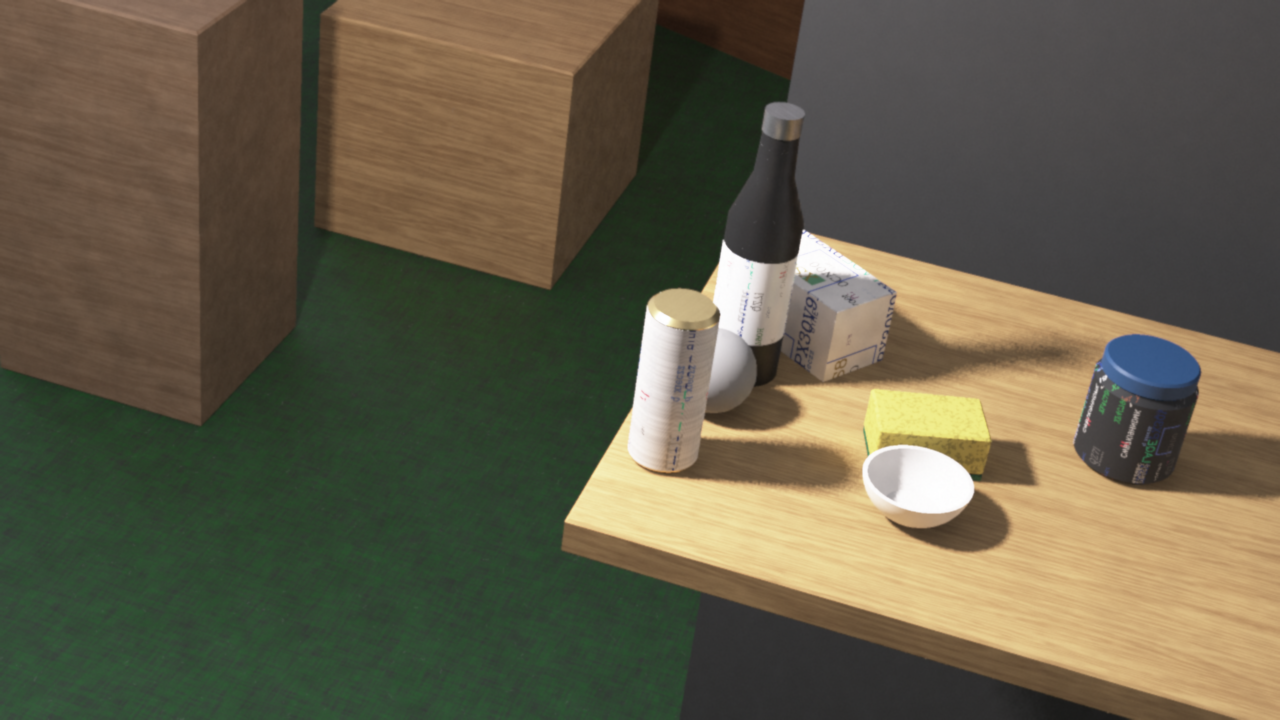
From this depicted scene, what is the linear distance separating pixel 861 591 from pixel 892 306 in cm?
31.2

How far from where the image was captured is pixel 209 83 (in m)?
2.709

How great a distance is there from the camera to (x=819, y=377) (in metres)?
1.556

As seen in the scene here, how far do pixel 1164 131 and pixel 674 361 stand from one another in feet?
2.196

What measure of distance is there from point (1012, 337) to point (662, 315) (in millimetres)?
425

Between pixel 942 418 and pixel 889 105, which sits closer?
pixel 942 418

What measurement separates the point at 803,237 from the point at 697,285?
1.931m

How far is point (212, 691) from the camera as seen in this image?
8.249 ft

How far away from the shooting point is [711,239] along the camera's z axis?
3.699 meters

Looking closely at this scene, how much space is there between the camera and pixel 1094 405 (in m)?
1.472

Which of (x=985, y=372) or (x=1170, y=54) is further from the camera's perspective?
(x=1170, y=54)

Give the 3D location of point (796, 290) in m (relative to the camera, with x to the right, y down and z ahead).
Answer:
(0.127, -0.056, 1.550)

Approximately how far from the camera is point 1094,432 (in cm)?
147.6

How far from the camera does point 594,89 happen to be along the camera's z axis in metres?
3.391

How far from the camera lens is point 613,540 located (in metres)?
1.360

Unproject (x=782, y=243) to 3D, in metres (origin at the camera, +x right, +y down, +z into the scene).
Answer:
(0.109, -0.089, 1.467)

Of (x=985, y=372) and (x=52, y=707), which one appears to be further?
(x=52, y=707)
